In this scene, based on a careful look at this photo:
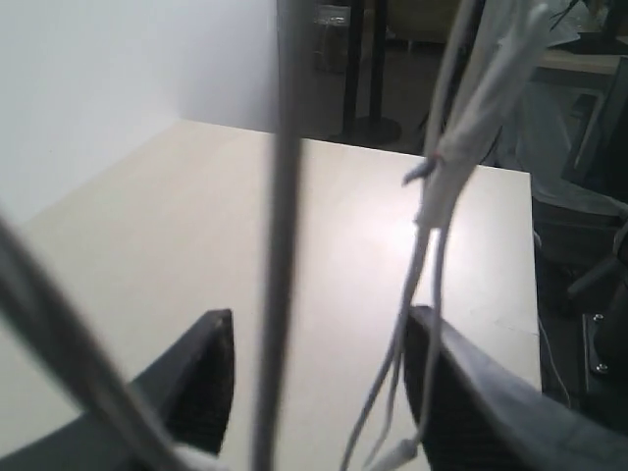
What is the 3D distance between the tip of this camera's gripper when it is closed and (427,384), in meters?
0.03

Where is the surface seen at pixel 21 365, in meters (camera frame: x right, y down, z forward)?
(-0.297, 0.155, 0.497)

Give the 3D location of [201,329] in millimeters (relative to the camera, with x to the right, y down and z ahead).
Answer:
(-24, 25, 104)

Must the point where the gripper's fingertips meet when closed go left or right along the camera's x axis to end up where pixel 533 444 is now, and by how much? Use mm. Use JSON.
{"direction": "right", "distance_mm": 27}

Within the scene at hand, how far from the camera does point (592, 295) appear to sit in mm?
1632

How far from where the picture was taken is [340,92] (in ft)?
10.93

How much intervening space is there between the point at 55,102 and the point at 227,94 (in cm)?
53.8

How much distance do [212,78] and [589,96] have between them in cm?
123.7

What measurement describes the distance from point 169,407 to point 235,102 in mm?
1248

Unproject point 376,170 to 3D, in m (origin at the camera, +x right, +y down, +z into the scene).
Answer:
(0.113, -0.077, 0.857)

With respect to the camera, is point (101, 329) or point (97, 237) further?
point (97, 237)

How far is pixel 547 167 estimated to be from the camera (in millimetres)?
2172

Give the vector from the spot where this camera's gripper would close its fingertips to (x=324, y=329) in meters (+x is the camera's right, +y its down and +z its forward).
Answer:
(0.011, 0.098, 0.420)

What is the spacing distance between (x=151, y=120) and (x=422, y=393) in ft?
3.06

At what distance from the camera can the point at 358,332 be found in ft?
1.76

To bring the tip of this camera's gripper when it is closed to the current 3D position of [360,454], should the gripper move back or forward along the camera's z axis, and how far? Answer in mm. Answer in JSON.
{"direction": "forward", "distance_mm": 300}

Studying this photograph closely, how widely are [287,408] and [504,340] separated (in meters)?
0.25

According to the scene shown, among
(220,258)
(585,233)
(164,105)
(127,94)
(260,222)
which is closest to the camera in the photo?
(220,258)

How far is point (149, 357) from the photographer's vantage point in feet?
1.66

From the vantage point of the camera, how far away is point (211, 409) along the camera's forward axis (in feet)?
0.32

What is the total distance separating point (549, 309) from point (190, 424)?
69.51 inches

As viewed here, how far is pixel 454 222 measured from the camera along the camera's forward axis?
71.9 centimetres

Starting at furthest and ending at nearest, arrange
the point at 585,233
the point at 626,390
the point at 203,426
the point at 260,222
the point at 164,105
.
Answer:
the point at 585,233
the point at 164,105
the point at 260,222
the point at 626,390
the point at 203,426

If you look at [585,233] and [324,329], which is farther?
[585,233]

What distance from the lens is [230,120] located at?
125.8cm

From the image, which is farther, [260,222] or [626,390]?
[260,222]

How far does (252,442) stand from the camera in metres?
0.42
